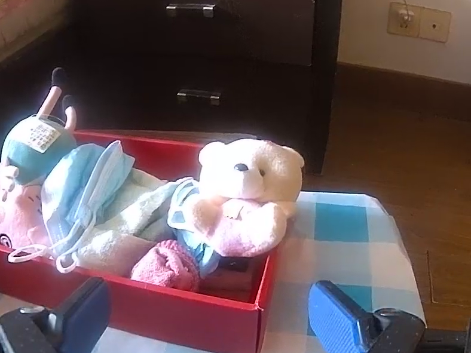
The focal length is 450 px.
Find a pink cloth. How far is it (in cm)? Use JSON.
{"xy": [164, 266], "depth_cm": 32.9}
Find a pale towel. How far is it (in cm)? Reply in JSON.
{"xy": [134, 224], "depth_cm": 36.3}
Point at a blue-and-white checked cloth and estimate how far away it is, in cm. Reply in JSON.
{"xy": [349, 236], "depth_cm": 42.8}
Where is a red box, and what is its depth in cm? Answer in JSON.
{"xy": [182, 307], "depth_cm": 30.7}
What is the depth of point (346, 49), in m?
1.151
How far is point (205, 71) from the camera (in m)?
0.874
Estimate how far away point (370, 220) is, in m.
0.442
